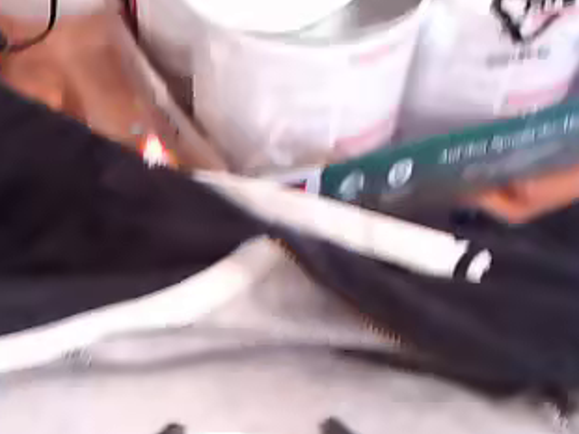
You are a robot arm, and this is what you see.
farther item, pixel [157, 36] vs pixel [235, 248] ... pixel [157, 36]
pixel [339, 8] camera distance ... 36.0 cm
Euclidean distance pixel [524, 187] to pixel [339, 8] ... 17.0 cm
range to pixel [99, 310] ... 33.9 cm
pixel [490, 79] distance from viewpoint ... 41.9 cm
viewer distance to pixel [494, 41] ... 40.7 cm
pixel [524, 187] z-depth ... 47.2 cm
